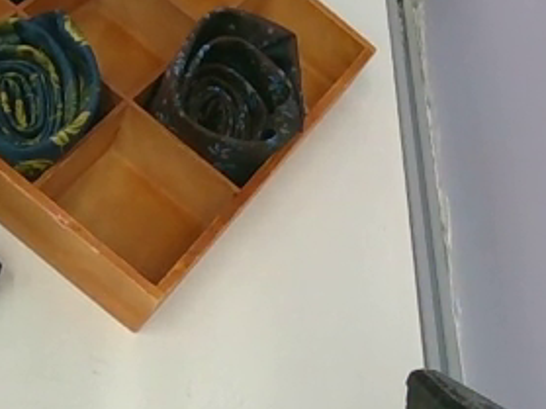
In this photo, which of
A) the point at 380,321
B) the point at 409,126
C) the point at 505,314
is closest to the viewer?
the point at 380,321

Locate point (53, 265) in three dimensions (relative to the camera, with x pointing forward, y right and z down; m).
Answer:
(0.419, -0.123, 0.034)

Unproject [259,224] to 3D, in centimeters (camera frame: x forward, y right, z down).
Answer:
(49.7, -0.9, 1.3)

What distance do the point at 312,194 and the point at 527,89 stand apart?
0.176 metres

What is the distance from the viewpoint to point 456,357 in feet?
1.845

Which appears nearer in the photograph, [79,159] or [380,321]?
[79,159]

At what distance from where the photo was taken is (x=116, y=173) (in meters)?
0.466

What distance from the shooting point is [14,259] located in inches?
16.35

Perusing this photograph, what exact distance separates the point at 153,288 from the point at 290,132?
0.435 ft

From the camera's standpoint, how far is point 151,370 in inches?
16.36

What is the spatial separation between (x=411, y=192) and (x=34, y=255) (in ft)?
0.959

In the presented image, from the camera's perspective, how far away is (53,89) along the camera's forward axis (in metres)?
0.426

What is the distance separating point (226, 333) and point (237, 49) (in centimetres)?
16.8

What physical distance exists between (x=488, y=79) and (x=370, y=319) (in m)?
0.232

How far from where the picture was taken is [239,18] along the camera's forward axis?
0.466 m

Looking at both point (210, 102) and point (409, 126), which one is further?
point (409, 126)

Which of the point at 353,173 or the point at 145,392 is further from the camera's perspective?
the point at 353,173

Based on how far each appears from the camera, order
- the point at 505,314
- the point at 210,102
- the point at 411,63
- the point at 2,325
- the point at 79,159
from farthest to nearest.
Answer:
the point at 411,63 > the point at 505,314 > the point at 210,102 > the point at 79,159 > the point at 2,325

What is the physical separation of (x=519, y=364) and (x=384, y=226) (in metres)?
0.129

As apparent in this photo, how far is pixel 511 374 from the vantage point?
0.520 metres

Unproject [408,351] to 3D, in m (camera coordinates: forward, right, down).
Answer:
(0.497, 0.087, 0.095)

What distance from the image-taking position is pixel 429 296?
1.797 ft

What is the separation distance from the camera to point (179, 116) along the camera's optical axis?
0.426 m
